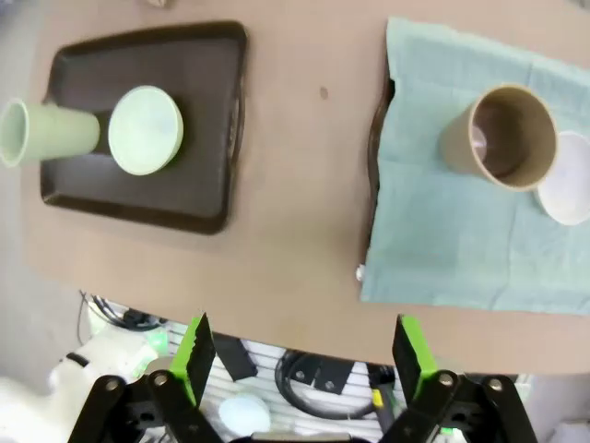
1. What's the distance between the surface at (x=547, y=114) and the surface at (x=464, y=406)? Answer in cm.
About 25.5 centimeters
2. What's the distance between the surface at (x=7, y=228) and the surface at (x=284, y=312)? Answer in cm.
About 240.7 centimeters
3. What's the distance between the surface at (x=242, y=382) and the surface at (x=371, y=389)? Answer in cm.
About 27.7 centimeters
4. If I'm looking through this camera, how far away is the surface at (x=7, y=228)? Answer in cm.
About 175.0 centimeters
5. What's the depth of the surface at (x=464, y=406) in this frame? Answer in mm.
About 85 millimeters
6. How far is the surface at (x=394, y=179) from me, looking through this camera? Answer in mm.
About 390 millimeters
